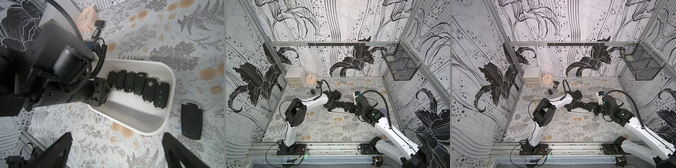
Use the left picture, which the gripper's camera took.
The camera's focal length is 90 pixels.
### From where this photo was taken, how far away is point (9, 16)? Reply in plain English.
Maybe 54.1 centimetres.

### From where this photo was taken, how far away is point (99, 33)? Reply in plain English.
Maybe 48.1 centimetres.

### From where this photo was taken, how far away is point (216, 30)? Reply in plain English.
Maybe 23.5 centimetres.

### From where this photo was taken, how far away is point (177, 46)? Reply in plain English.
Maybe 27.5 centimetres.

### From where this photo was taken, how far away is point (169, 126)? Reply in plain English.
Maybe 23.3 centimetres.

### From where this photo was taken, how far away is point (190, 107)? Reply in plain English.
Maybe 21.1 centimetres.

